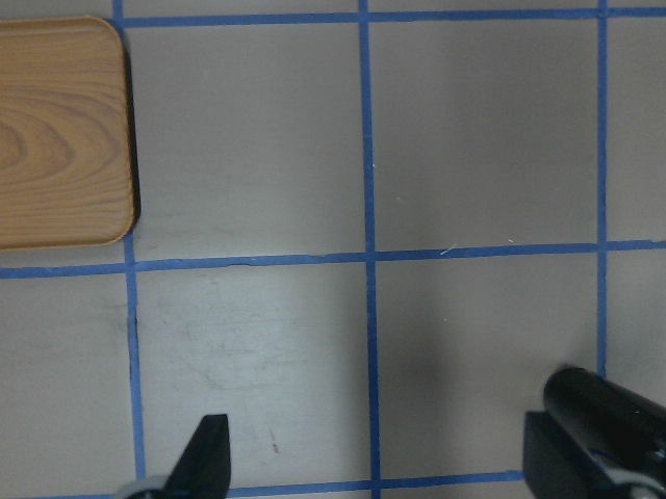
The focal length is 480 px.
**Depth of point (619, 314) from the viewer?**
Point (619, 314) appears at a camera distance of 50.7 cm.

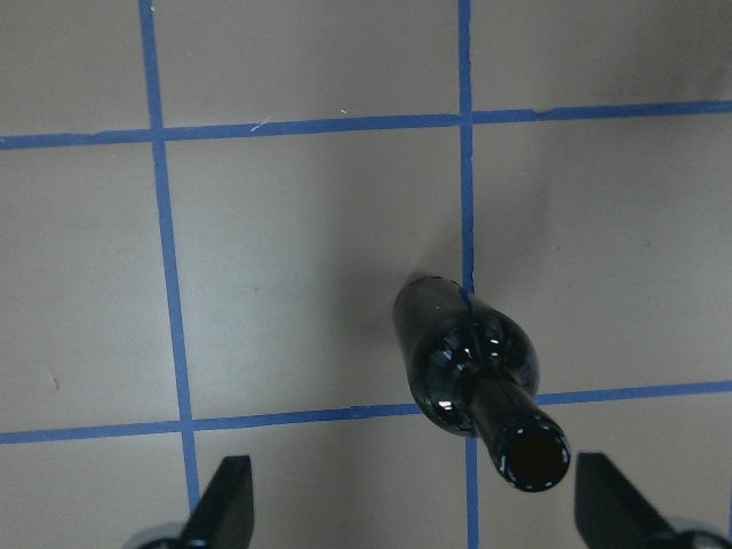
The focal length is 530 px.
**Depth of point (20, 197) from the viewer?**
Point (20, 197) appears at a camera distance of 41.3 cm.

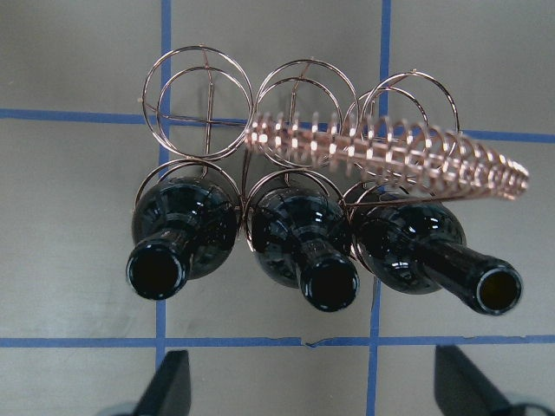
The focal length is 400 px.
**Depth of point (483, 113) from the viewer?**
Point (483, 113) appears at a camera distance of 45.6 cm.

